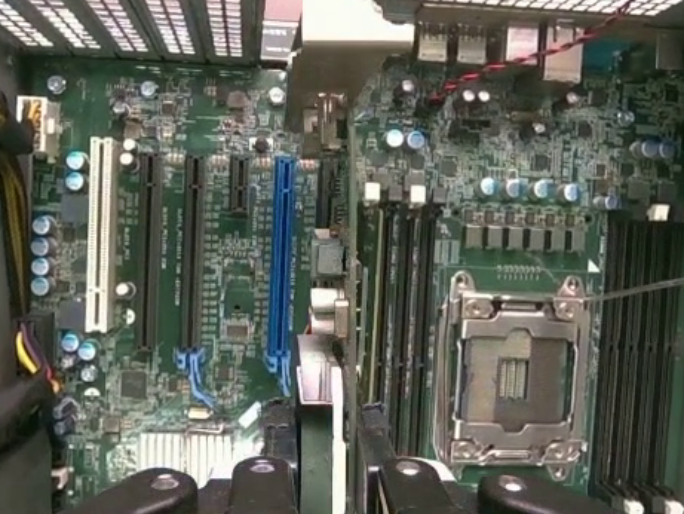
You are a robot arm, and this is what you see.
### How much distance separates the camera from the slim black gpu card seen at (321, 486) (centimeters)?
Approximately 13.0 centimeters

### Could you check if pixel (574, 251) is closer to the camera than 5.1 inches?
No

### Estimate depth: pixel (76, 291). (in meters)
Approximately 0.257 meters

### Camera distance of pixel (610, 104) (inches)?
Approximately 11.6 inches

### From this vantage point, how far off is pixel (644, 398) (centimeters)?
Approximately 30.0 centimeters

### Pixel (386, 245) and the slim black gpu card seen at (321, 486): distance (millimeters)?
Approximately 157 millimeters

